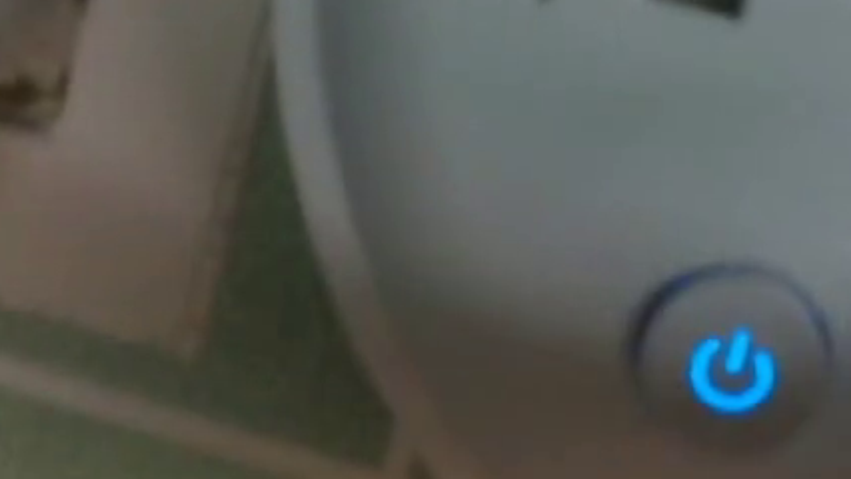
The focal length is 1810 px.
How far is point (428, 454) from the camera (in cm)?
15.3
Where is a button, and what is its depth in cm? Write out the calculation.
Position in the image: (730, 322)
Endpoints: (634, 358), (830, 358)
Size in the image = 830 - 634 = 196 px
Real size ≈ 1.6 cm
Distance = focal length · real size / size in the image = 1810 · 1.6 / 196 = 14.8 cm
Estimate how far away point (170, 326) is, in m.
0.18
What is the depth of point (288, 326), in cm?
18.0
